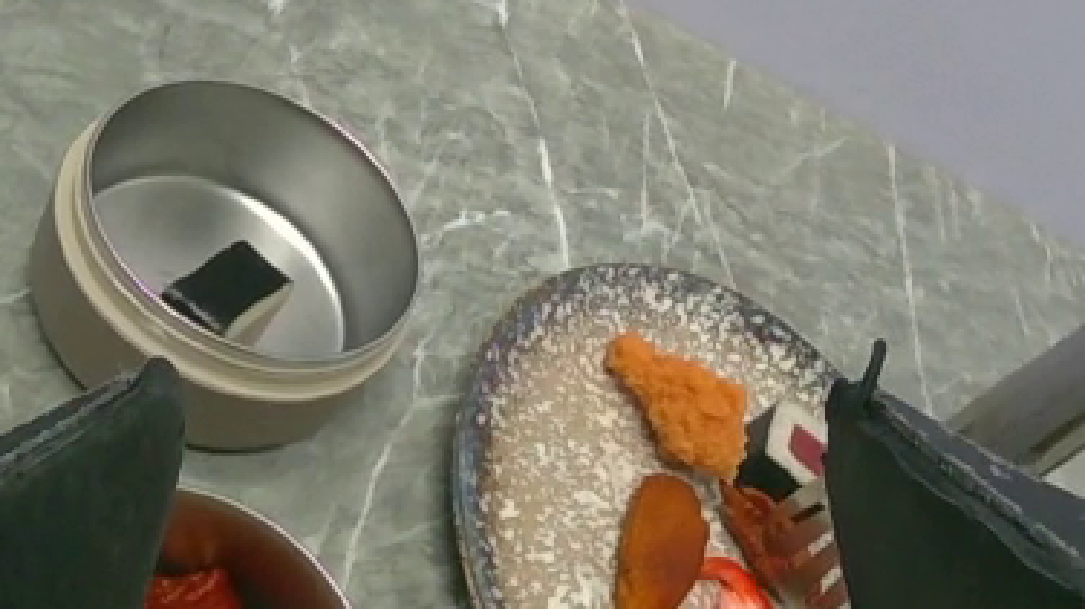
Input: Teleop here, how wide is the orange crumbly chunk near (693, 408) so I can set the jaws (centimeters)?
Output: My estimate is 3.6 centimeters.
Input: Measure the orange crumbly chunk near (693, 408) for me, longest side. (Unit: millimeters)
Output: I make the orange crumbly chunk near (693, 408) about 57 millimeters.
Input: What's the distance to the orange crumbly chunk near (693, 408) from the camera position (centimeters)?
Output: Depth: 44.8 centimeters.
